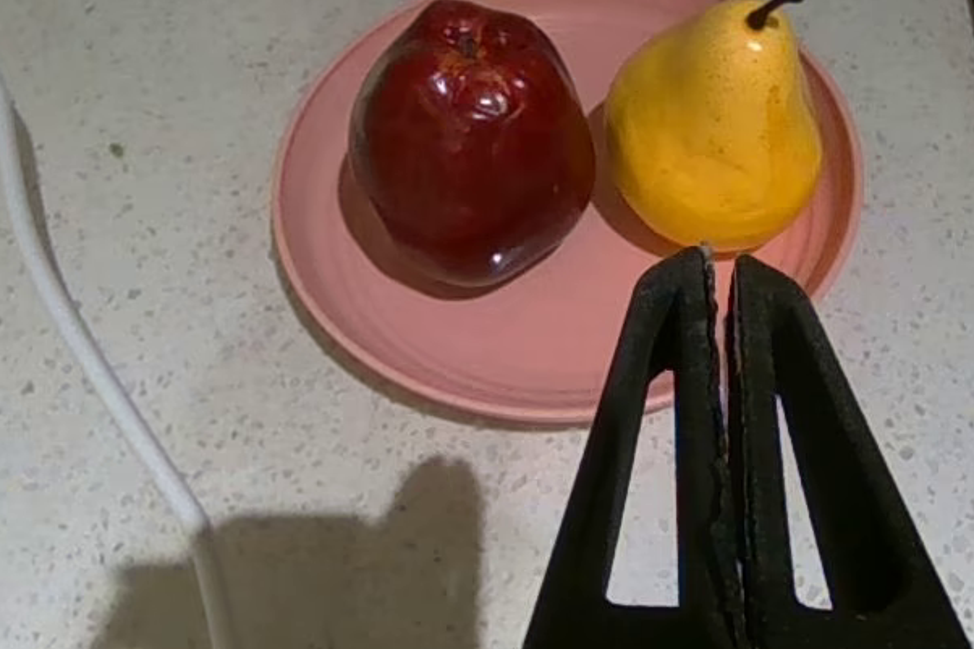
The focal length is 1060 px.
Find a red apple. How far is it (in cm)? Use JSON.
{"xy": [468, 123], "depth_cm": 28.8}
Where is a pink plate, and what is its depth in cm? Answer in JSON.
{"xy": [497, 353], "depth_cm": 33.5}
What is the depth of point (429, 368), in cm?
33.0
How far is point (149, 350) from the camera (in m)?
0.341
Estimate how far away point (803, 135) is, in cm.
32.2
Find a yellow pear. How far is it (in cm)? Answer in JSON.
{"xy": [712, 123], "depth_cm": 30.9}
